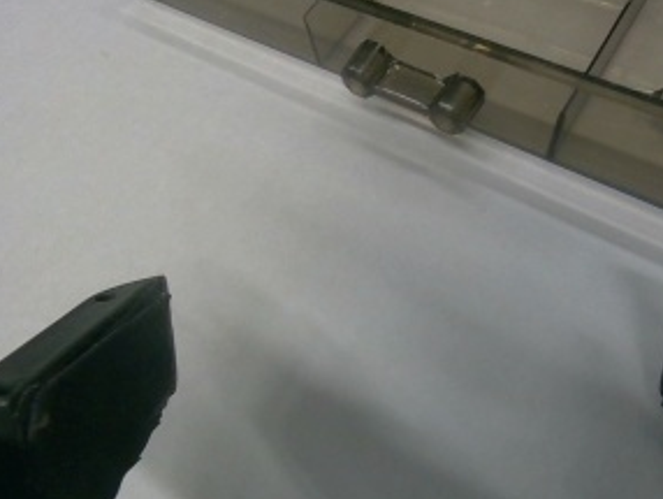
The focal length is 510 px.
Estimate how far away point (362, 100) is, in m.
0.142
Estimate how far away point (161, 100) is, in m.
0.155
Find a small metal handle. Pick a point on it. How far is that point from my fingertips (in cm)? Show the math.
Where the fingertips would meet: pixel (405, 298), depth: about 11.2 cm
Small metal handle: pixel (450, 98), depth: about 11.6 cm
Forward = object depth - fingertip depth = 11.6 - 11.2 = 0.4 cm
Right of the fingertips: about 1.1 cm
Down from the fingertips: about -4.6 cm
Straight-line distance = sqrt(forward^2 + right^2 + down^2) = sqrt(0.4^2 + 1.1^2 + (-4.6)^2) = 4.7 cm
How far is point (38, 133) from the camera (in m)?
0.159
